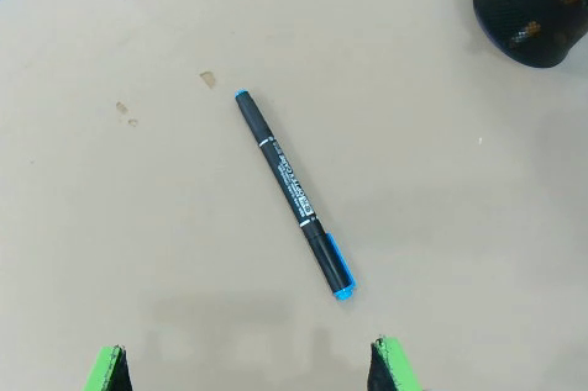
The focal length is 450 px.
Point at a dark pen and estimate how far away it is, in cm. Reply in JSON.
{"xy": [337, 274], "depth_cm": 23.4}
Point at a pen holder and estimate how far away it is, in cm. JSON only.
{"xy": [535, 6], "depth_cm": 18.7}
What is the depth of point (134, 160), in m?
0.27
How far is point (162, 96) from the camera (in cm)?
26.8
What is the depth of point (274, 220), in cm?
25.0
